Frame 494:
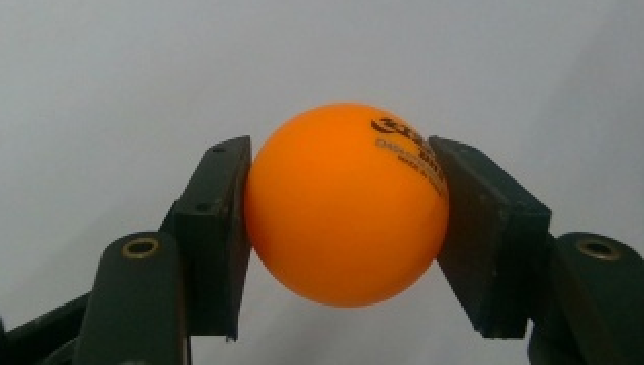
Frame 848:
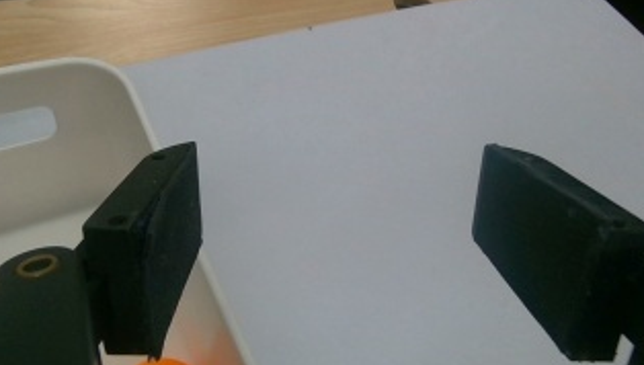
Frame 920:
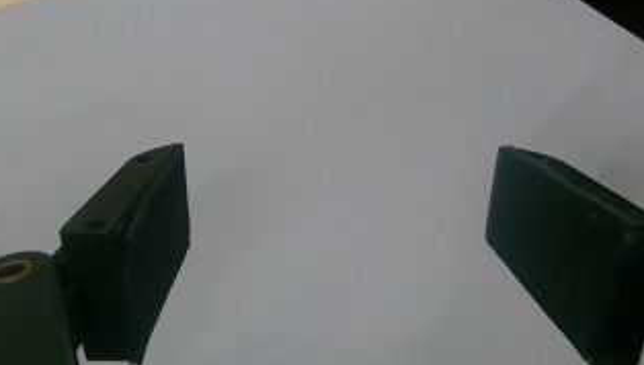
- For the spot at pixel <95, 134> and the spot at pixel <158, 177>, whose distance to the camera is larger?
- the spot at pixel <95, 134>
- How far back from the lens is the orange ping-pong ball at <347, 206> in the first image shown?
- 79 mm
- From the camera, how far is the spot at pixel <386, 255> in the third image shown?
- 241 mm
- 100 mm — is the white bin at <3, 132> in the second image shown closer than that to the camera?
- no
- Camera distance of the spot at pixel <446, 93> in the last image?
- 324 mm
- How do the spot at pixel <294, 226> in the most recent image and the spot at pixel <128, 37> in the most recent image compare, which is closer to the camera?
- the spot at pixel <294, 226> in the most recent image
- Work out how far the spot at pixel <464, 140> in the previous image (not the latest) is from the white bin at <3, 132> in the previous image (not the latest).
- 314 mm
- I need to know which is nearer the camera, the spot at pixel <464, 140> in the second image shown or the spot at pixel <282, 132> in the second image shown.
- the spot at pixel <282, 132> in the second image shown
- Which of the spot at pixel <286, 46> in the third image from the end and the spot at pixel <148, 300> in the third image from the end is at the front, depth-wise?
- the spot at pixel <148, 300> in the third image from the end
